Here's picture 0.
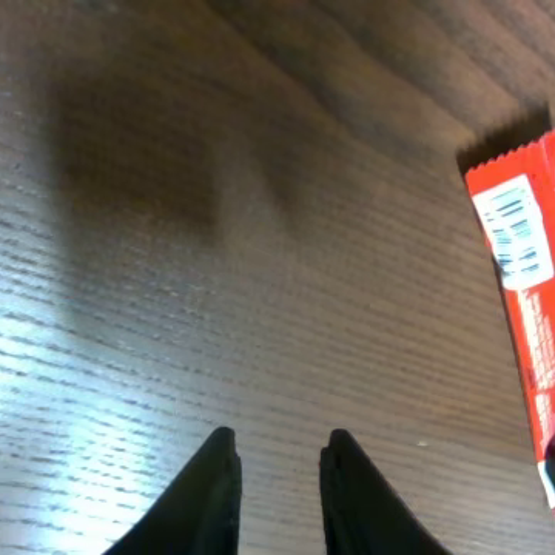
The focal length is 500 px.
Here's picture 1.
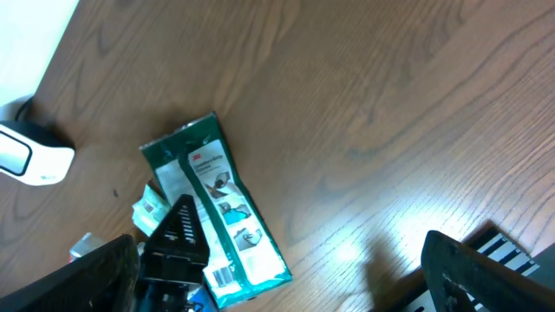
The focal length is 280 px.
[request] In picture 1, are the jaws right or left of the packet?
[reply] Right.
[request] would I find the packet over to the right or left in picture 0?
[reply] Right.
